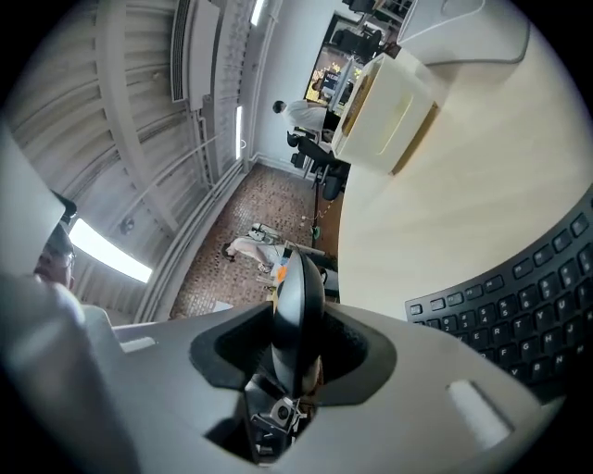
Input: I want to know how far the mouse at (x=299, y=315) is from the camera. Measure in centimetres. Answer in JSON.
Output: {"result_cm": 7}
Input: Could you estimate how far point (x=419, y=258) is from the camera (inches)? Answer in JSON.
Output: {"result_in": 6}
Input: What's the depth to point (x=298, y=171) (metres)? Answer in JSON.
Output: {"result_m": 4.35}
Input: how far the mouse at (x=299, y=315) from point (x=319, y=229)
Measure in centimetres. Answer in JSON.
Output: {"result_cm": 317}
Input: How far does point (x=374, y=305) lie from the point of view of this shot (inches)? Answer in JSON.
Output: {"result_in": 8}
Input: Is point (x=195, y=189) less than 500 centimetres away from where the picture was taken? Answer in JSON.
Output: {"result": true}
